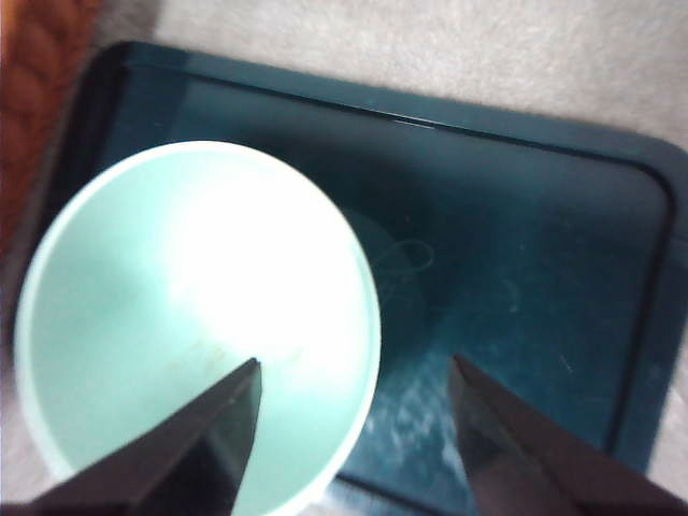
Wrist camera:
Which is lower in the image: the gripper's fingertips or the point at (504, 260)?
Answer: the gripper's fingertips
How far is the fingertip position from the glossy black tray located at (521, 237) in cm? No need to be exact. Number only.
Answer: 9
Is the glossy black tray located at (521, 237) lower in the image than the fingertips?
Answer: no
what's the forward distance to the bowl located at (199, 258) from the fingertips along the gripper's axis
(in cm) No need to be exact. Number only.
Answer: 8
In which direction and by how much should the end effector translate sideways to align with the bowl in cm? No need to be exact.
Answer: left 6
